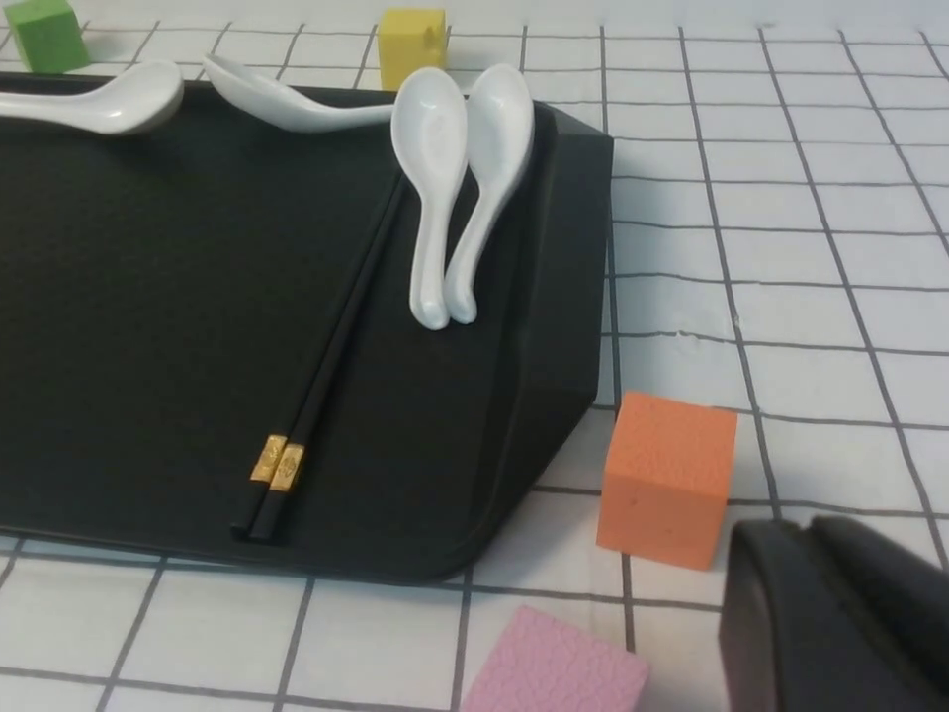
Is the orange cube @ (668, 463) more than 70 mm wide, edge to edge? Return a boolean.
False
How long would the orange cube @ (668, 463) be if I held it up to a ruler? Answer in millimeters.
49 mm.
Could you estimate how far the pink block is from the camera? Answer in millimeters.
226 mm.
